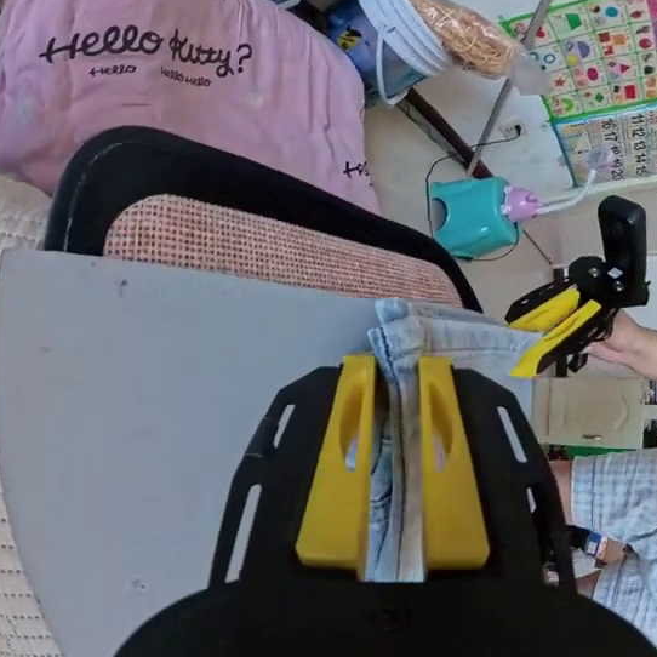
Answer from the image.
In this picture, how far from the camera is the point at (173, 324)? The point at (173, 324) has a depth from the camera of 0.17 m.
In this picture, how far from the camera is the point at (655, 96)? The point at (655, 96) has a depth from the camera of 0.72 m.
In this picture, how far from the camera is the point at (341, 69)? The point at (341, 69) has a depth from the camera of 0.67 m.
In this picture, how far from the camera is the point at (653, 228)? The point at (653, 228) has a depth from the camera of 1.55 m.
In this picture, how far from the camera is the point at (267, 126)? The point at (267, 126) has a depth from the camera of 0.61 m.
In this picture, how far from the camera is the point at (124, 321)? The point at (124, 321) has a depth from the camera of 0.16 m.
